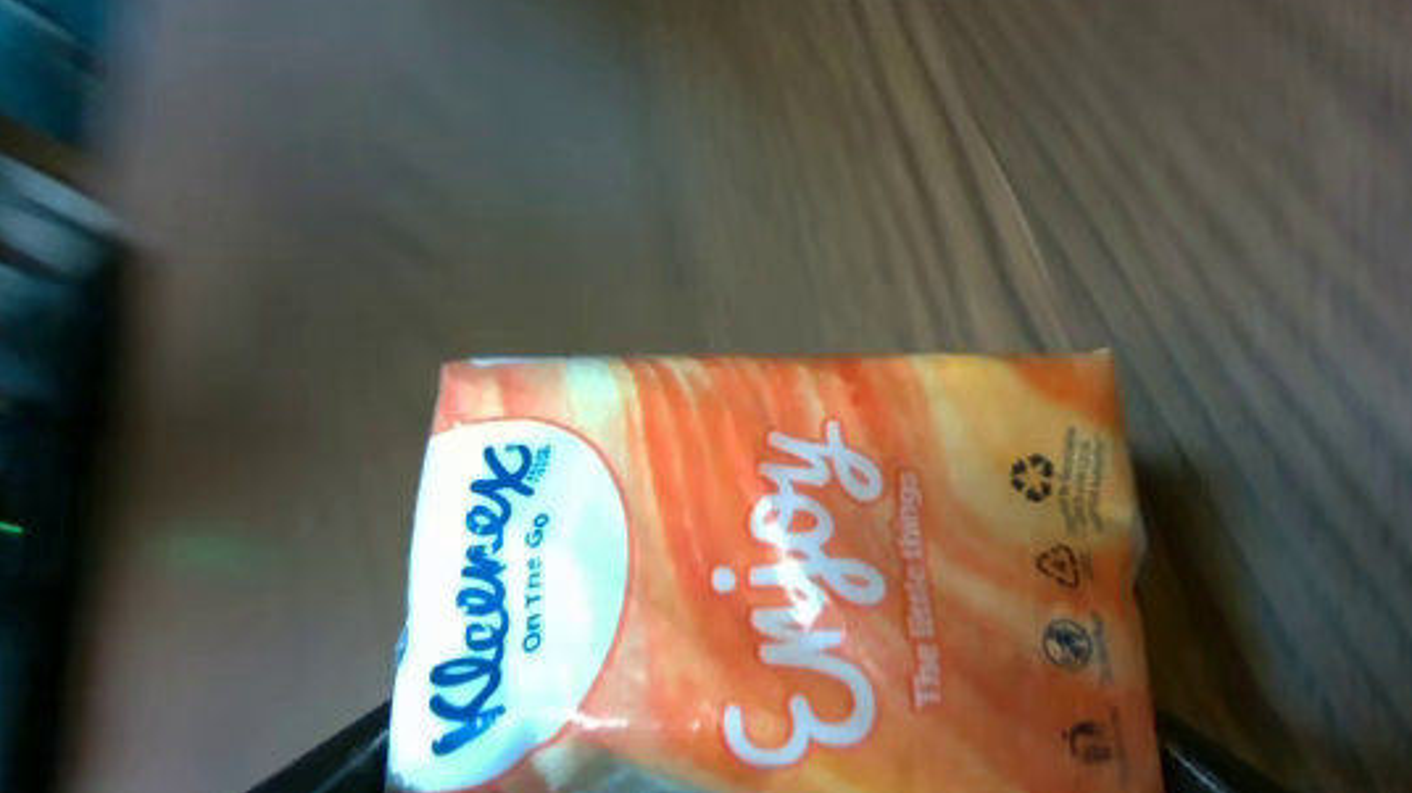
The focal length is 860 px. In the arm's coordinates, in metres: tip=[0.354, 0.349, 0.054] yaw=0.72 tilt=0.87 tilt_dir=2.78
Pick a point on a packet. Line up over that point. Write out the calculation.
Packet: pixel (773, 620)
Where the gripper would land: (768, 731)
Gap right in the picture: about 0.011 m
Gap up in the picture: about 0.011 m
Picture right, in the arm's axes = (cos(yaw), sin(yaw)) = (cos(0.72), sin(0.72)) = (0.752, 0.659)
Picture up, in the arm's axes = (-sin(yaw), cos(yaw)) = (-0.659, 0.752)
Move = gap right * picture right + gap up * picture up = 0.011 * (0.752, 0.659) + 0.011 * (-0.659, 0.752) = (0.001, 0.016) m
New position = tip + move = (0.354, 0.349) + (0.001, 0.016) = (0.355, 0.365) m
Length of the move = sqrt(0.001^2 + 0.016^2) = 0.016 m
Lined up before moving (within 0.02 m)? 0.016 < 0.02, so yes
